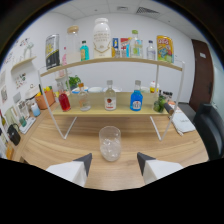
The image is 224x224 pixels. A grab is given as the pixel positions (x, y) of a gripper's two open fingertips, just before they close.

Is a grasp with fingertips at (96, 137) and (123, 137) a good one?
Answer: Yes

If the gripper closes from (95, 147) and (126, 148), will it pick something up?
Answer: No

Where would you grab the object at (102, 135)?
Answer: [[96, 140], [123, 138]]

